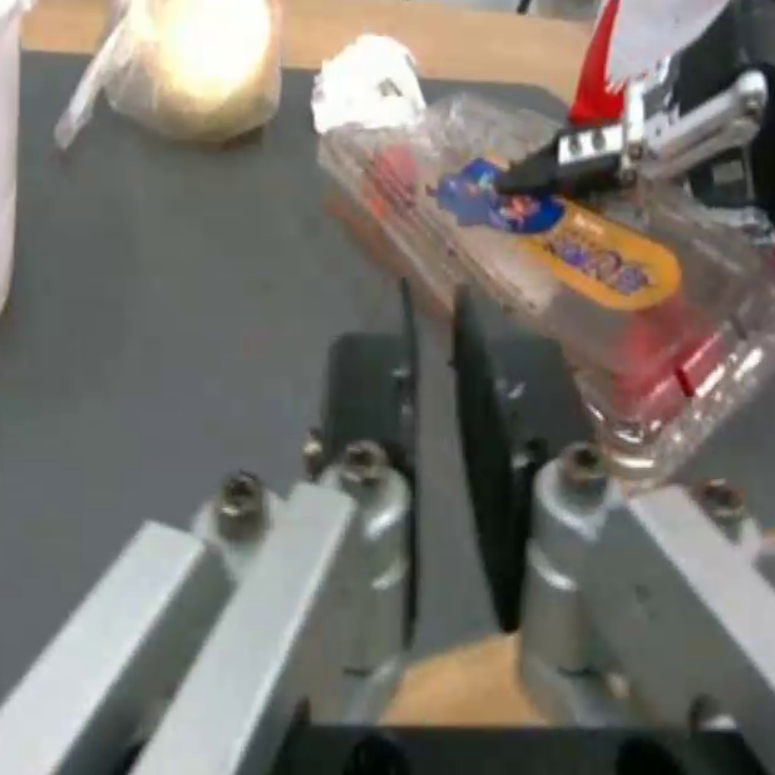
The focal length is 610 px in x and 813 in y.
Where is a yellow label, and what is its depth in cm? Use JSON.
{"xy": [597, 256], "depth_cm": 24.7}
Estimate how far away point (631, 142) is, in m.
0.239
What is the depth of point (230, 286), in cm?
26.3
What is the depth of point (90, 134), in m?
0.337
